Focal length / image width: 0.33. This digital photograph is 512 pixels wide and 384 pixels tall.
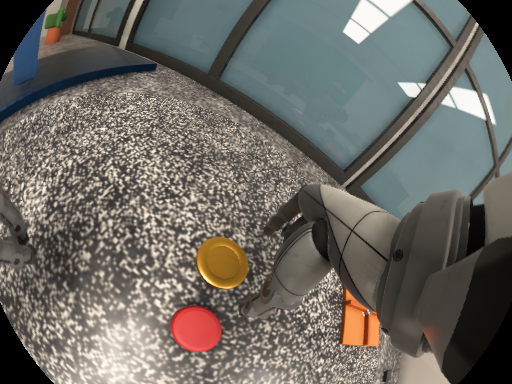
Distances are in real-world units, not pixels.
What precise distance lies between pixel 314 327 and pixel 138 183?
0.34 m

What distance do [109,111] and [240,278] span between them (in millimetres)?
408

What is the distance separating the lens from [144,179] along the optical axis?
20.7cm

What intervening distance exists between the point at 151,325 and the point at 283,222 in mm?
186

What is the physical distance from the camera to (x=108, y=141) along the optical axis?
0.654 ft

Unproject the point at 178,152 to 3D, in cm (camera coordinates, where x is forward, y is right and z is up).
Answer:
(27.7, -14.1, 7.2)

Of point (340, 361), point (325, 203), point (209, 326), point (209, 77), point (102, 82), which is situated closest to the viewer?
point (325, 203)

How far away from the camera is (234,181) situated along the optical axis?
310mm

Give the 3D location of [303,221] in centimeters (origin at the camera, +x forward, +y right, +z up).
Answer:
(15.7, 4.6, -2.9)

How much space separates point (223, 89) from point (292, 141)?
1.102 feet

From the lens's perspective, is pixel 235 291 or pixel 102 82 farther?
pixel 102 82

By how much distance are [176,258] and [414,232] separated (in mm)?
208

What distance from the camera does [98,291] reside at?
0.09m

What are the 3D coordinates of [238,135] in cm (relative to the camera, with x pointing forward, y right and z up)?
(43.2, -4.7, 15.1)

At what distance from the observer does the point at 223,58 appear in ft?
1.58

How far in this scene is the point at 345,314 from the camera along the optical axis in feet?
0.74

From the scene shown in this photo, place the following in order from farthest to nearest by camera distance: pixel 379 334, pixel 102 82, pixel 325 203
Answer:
pixel 102 82
pixel 379 334
pixel 325 203

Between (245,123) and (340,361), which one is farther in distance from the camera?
(245,123)

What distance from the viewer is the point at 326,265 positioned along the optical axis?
7.5 centimetres

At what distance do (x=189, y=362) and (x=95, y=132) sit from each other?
1.210ft

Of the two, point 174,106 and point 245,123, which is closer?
point 174,106

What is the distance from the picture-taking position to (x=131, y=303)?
110mm

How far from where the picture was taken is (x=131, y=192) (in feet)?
0.60
